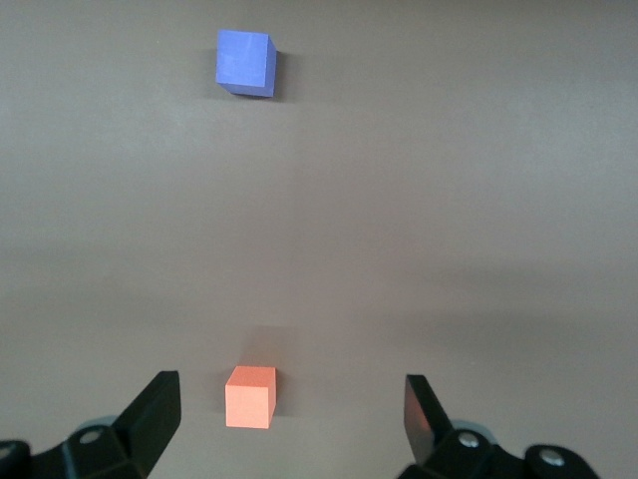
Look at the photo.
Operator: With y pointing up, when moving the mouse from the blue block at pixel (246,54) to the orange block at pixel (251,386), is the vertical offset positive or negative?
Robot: Negative.
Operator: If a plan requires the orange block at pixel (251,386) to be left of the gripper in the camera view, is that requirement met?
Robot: Yes.
